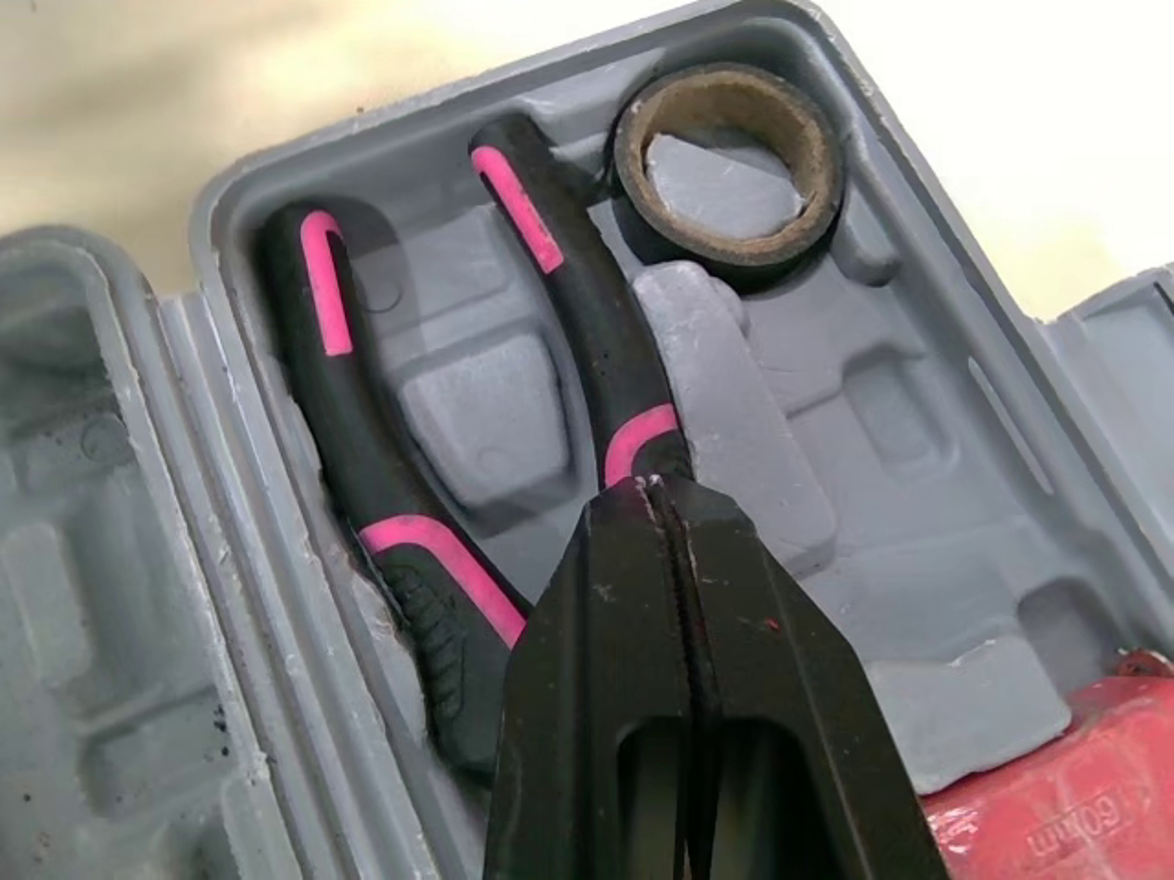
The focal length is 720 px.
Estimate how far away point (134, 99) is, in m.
0.136
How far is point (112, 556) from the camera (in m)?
0.109
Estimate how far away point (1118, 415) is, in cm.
10.7
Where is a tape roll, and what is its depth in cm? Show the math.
Location: (747, 99)
Opposite edges: (616, 135), (838, 204)
Size in pixels = √((838 - 616)² + (204 - 135)²) = 232 px
True size ≈ 3.9 cm
Distance = focal length × true size / size in pixels = 720 × 3.9 / 232 = 12.1 cm
